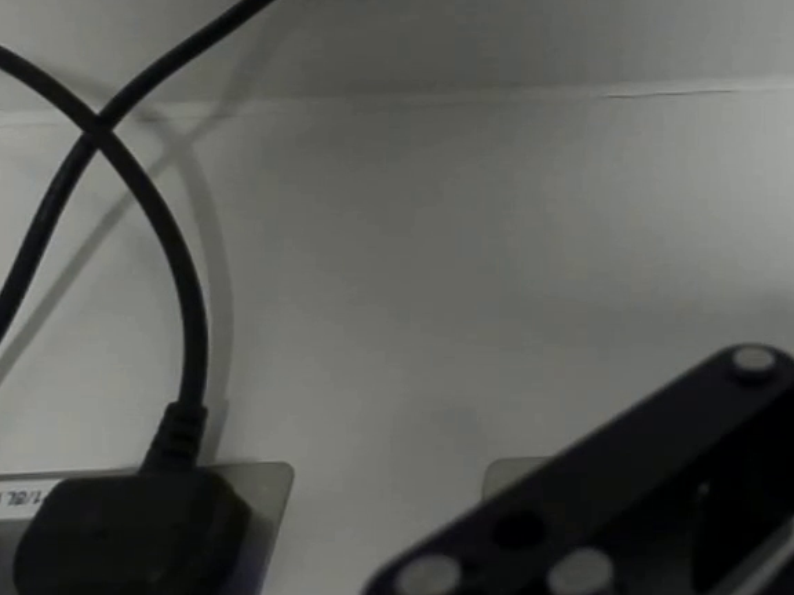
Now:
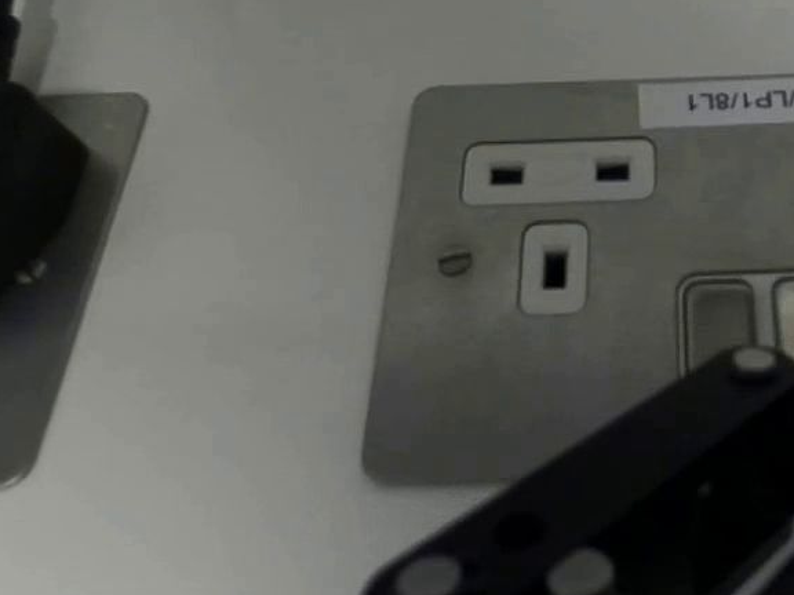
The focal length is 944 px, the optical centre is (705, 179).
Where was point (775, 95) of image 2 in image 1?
hidden
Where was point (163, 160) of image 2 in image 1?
[304, 516]
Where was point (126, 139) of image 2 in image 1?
[277, 498]
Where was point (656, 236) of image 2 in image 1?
hidden
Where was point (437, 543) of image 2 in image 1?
on the gripper
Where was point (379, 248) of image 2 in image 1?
hidden
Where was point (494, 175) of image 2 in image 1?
hidden
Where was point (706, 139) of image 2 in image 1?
hidden
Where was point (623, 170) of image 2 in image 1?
hidden
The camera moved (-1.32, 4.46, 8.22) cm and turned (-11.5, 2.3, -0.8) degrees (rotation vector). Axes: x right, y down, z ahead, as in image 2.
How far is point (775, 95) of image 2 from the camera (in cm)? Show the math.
Match in image 1: hidden, so can't triangulate
Estimated depth ~ 20.8 cm
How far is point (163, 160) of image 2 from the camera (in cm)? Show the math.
Match in image 1: (304, 516)
Lens distortion: small
Corrected for the turn = (304, 516) rotated by (11.5, -2.3, 0.8) degrees = (276, 312)
Disparity in y = 312 - 160 = 152 px
Pixels from centre = 312 - 179 = 133 px
Depth = (focal length * move down - pixels from centre * move ahead) / disparity = (944 * 4.46 - 133 * 8.22) / 152 = (4210.24 - 1093.26) / 152 = 3116.98 / 152 = 20.5 cm
